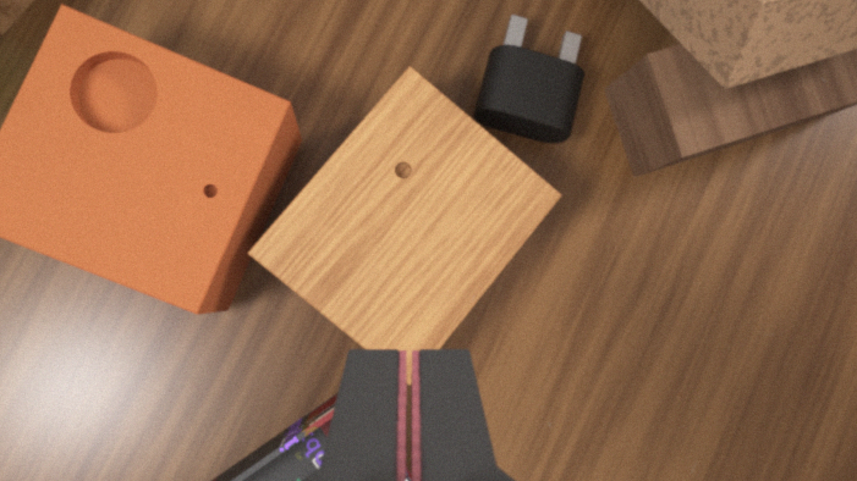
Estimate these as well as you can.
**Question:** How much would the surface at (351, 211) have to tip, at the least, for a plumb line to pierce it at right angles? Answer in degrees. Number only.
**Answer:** 0

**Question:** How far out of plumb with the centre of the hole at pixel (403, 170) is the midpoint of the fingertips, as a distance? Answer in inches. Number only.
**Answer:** 2.2

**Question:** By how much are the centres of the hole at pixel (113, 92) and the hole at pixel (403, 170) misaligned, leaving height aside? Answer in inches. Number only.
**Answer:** 3.5

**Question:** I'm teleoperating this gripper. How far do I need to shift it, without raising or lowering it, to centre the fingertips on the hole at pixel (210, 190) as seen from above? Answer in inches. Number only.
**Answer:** 2.8

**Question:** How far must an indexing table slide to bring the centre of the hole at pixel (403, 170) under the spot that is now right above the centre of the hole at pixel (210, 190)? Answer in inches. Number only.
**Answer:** 2.3

